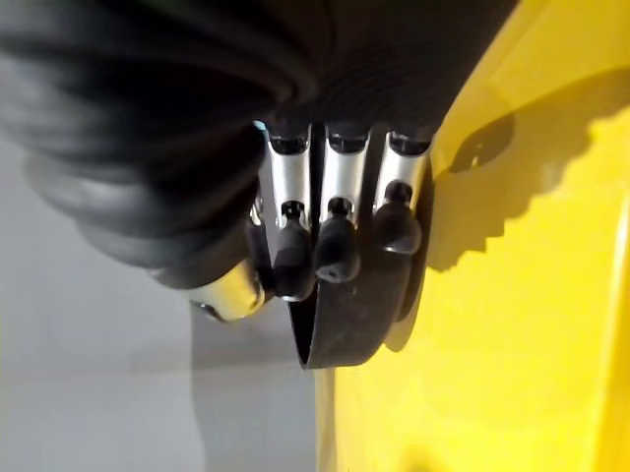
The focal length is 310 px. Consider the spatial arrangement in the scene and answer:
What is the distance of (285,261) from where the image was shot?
5.51 inches

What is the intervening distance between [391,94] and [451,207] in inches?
3.92

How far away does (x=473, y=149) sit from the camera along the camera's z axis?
149mm

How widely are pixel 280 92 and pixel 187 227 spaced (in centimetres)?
3.8

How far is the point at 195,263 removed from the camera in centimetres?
8.9

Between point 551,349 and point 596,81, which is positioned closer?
point 596,81

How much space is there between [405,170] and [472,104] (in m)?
0.059

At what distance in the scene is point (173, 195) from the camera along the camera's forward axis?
6.6 centimetres

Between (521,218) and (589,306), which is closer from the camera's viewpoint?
(589,306)

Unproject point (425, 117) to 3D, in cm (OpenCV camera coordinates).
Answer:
(4.0, -4.2, 9.9)

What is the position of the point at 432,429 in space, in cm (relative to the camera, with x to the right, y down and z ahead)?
(8.8, 11.8, 20.7)

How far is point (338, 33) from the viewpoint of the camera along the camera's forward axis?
6.5 centimetres

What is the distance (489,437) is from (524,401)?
0.036 m

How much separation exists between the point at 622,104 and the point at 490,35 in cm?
4.8

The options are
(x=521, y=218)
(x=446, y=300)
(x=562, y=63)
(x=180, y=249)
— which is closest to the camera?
(x=180, y=249)

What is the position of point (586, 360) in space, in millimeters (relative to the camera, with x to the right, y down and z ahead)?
(97, 37, 105)

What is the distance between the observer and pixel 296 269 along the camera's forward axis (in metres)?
0.138

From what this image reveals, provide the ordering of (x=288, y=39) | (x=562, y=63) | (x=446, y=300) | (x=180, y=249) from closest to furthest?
(x=288, y=39), (x=180, y=249), (x=562, y=63), (x=446, y=300)

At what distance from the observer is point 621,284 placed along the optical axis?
3.59 inches

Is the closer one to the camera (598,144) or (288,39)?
(288,39)

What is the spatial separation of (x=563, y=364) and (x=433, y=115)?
0.332 ft

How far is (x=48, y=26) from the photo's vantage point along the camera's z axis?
43 mm

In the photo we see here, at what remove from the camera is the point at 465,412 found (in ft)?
0.563
